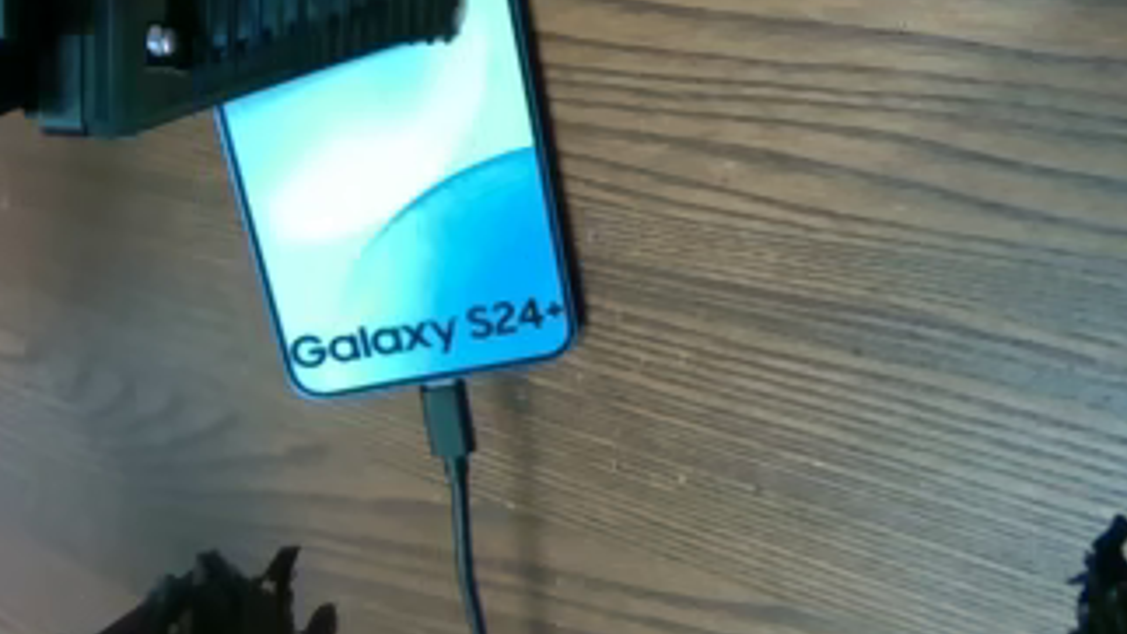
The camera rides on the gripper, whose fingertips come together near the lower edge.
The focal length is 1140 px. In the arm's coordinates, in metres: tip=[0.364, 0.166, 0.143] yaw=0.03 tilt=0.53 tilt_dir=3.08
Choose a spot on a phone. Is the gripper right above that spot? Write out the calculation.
Phone: pixel (390, 148)
Spot straight below the gripper: (1092, 140)
Gap right in the picture ≈ -0.165 m
Gap up in the picture ≈ -0.024 m
Picture right, in the arm's axes = (cos(yaw), sin(yaw)) = (cos(0.03), sin(0.03)) = (1.000, 0.030)
Picture up, in the arm's axes = (-sin(yaw), cos(yaw)) = (-0.030, 1.000)
Move = gap right * picture right + gap up * picture up = -0.165 * (1.000, 0.030) + (-0.024) * (-0.030, 1.000) = (-0.164, -0.029) m
Target = tip + move = (0.364, 0.166) + (-0.164, -0.029) = (0.200, 0.137) m
Distance to move = sqrt((-0.164)^2 + (-0.029)^2) = 0.167 m
Lined up (within 0.02 m)? 0.167 >= 0.02, so no
